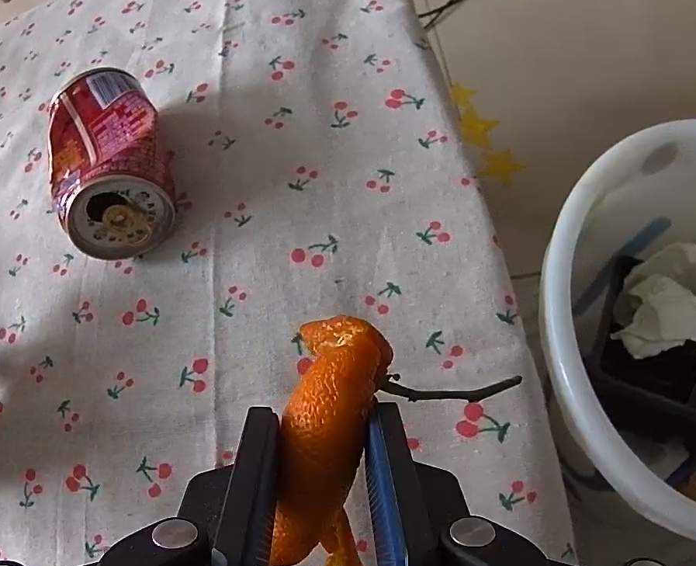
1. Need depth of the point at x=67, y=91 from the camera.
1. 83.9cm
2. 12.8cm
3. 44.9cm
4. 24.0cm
4. 24.0cm
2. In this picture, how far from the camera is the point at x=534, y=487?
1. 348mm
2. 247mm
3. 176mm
3. 176mm
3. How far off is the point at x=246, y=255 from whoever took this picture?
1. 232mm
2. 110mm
1. 232mm
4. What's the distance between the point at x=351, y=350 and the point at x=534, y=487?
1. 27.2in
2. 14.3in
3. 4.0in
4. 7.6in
3. 4.0in
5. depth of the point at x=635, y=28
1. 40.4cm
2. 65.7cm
2. 65.7cm
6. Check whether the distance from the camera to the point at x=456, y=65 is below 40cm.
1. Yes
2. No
2. No
